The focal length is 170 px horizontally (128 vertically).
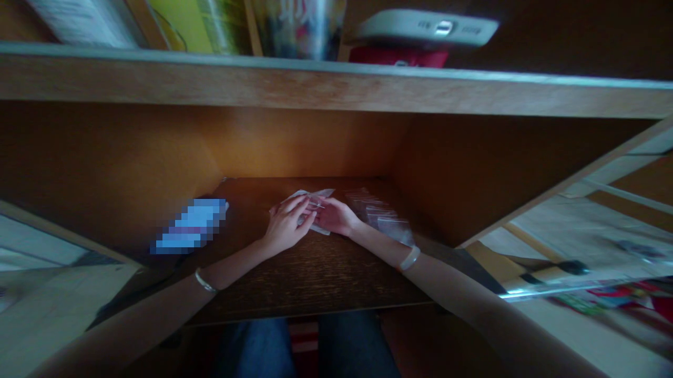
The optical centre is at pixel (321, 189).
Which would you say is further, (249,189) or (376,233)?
(249,189)

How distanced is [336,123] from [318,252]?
0.449m

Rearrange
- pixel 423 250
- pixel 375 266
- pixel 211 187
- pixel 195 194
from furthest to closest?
pixel 211 187 → pixel 195 194 → pixel 423 250 → pixel 375 266

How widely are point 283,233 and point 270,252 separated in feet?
0.144

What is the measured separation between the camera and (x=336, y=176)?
600mm

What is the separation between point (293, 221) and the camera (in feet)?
0.990

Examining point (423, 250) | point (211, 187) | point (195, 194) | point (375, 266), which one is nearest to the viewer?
point (375, 266)

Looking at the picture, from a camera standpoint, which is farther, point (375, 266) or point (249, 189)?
point (249, 189)

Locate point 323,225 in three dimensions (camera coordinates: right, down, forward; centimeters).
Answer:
(0.4, 10.4, 37.0)

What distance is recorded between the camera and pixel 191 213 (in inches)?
13.73

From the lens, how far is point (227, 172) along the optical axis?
1.791 ft

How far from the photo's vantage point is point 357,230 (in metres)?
0.324

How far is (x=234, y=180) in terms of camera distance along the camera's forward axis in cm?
55.2

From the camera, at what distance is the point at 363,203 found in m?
0.437

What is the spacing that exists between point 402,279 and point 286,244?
0.692ft

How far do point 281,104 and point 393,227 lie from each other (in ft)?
1.219

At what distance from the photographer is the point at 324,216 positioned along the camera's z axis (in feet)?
1.246

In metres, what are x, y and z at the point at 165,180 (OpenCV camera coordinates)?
(-0.289, -0.023, 0.312)

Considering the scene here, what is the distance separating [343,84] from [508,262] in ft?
2.072

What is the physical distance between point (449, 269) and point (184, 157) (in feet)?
1.847

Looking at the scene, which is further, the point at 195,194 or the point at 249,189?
the point at 249,189

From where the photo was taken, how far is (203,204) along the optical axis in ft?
1.238

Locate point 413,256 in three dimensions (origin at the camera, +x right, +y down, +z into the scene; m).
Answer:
(0.147, 0.142, 0.269)
